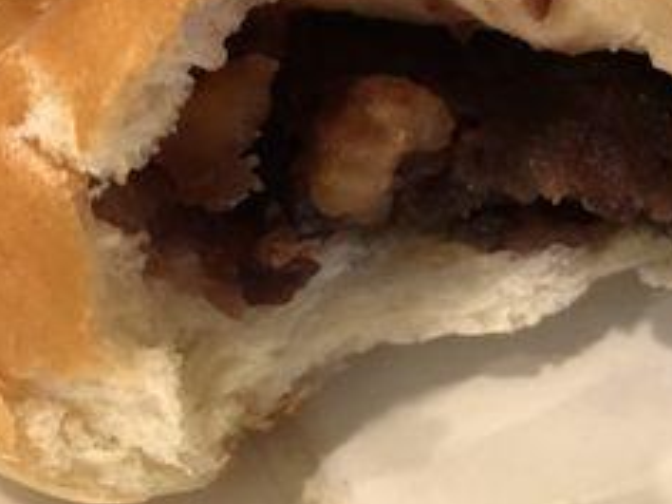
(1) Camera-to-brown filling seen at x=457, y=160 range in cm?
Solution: It's roughly 17.2 cm from the lens.
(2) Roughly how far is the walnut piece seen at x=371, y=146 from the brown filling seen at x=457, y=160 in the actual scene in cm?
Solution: 0.6 cm
